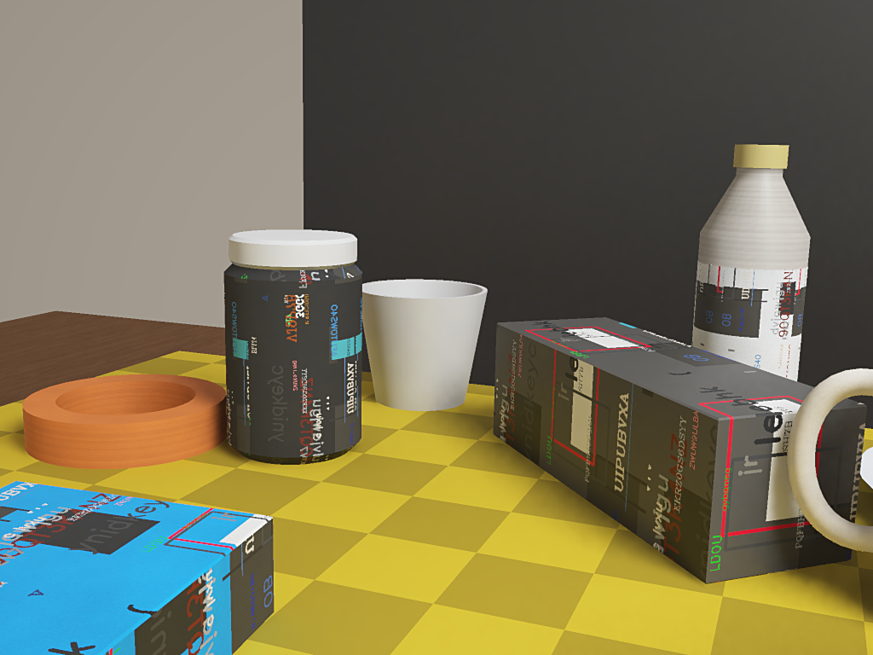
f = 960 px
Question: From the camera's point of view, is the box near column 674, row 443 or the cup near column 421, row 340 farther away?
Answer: That's the cup.

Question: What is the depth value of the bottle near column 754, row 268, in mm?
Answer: Looks like 545 millimetres.

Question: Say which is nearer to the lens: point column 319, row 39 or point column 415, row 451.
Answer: Should be point column 415, row 451.

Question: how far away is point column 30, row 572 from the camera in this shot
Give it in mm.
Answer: It's 292 millimetres away.

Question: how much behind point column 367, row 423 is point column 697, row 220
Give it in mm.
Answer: That's about 249 millimetres.

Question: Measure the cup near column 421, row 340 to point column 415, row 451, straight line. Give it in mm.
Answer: I'd say 89 millimetres.

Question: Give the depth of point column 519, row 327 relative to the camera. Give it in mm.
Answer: Looks like 544 millimetres.

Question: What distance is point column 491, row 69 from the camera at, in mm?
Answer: It's roughly 881 millimetres from the lens.

